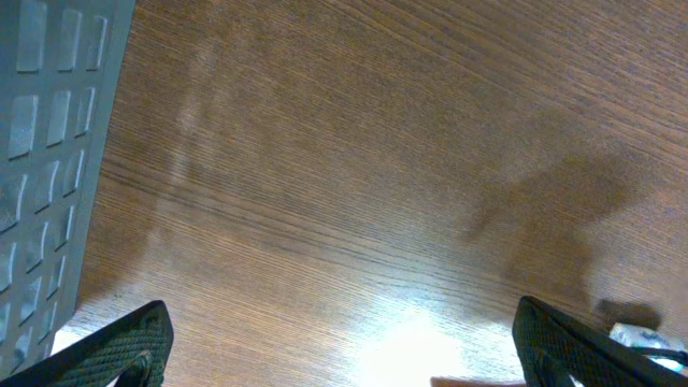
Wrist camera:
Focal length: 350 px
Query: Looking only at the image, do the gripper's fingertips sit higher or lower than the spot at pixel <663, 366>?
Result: In the image, the gripper's fingertips appear higher than the spot at pixel <663, 366>.
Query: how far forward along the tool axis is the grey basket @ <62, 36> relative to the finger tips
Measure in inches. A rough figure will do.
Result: The grey basket @ <62, 36> is 4 in ahead.
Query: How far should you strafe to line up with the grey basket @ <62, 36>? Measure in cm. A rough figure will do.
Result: 12 cm left to line up with the grey basket @ <62, 36>.
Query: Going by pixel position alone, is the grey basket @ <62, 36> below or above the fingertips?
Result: In the picture, the grey basket @ <62, 36> is above the fingertips.
